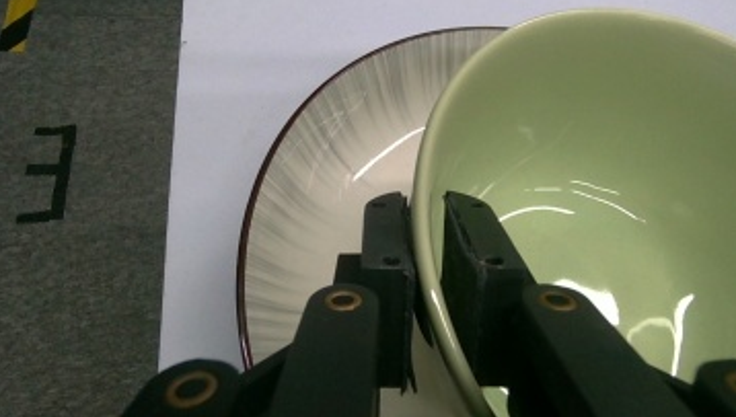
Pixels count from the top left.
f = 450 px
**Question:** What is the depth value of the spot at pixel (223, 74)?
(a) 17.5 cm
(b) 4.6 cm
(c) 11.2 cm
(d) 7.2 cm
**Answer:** a

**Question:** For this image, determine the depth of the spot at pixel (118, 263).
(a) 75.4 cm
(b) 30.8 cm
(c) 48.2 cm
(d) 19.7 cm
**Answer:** a

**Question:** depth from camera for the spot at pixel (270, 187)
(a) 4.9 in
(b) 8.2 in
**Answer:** a

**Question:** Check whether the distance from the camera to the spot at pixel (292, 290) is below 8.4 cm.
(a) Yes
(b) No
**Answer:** b

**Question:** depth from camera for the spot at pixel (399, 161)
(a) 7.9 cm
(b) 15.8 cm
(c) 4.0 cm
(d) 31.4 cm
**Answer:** b

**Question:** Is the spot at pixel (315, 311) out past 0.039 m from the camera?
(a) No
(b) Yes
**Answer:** b

